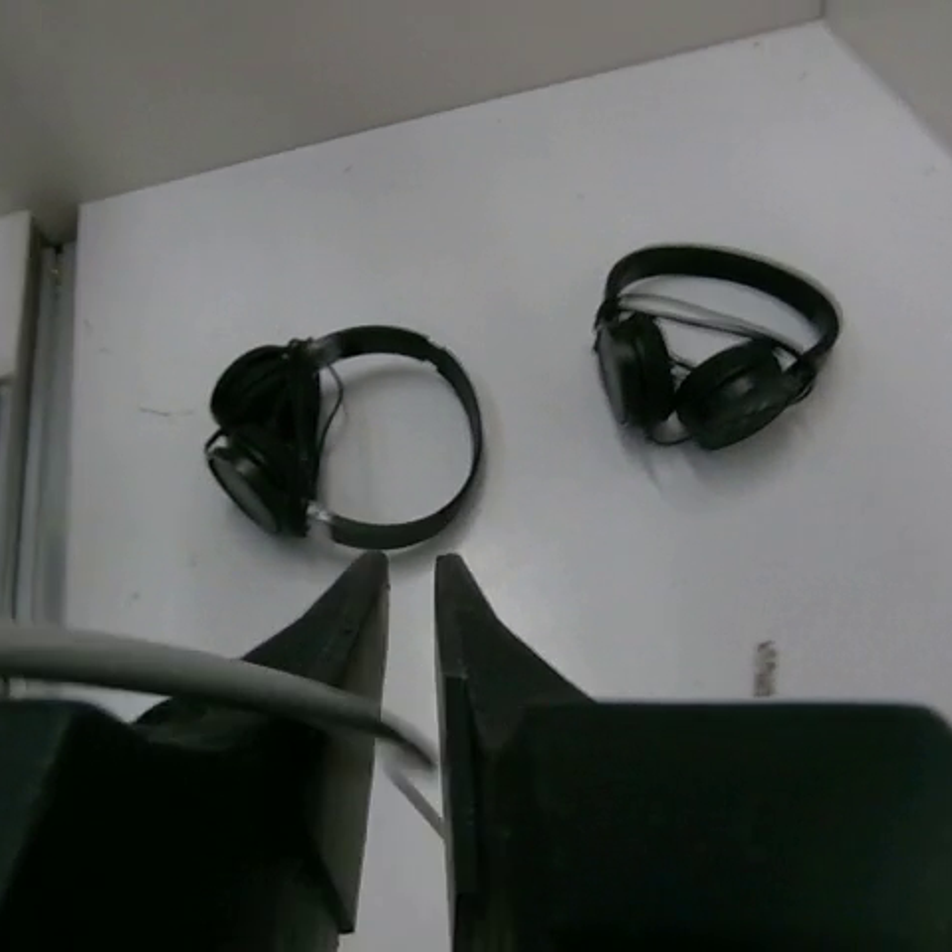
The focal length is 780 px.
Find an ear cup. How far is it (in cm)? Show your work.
Position in the image: (635, 365)
Endpoints: (622, 321), (652, 423)
Size in the image = √((652 - 622)² + (423 - 321)²) = 106 px
Physical size ≈ 6.5 cm
Depth = focal length × physical size / size in the image = 780 × 6.5 / 106 = 47.8 cm
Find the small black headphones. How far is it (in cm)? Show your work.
Position in the image: (742, 387)
Endpoints: (596, 317), (815, 381)
Size in the image = √((815 - 596)² + (381 - 317)²) = 228 px
Physical size ≈ 13.5 cm
Depth = focal length × physical size / size in the image = 780 × 13.5 / 228 = 46.2 cm
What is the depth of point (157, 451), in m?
0.536
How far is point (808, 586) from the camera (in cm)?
43.2
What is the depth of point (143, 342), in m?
0.593
